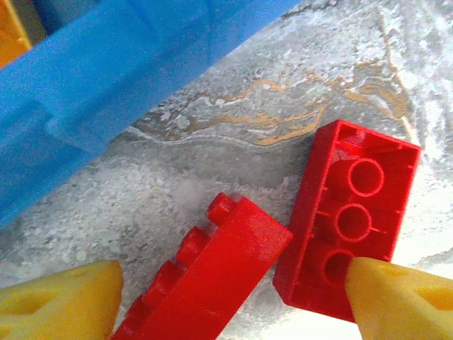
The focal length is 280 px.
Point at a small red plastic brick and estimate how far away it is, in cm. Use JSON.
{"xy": [351, 200], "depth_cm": 9.7}
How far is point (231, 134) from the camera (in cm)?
11.3
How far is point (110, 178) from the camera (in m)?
0.11
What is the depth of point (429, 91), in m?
0.12
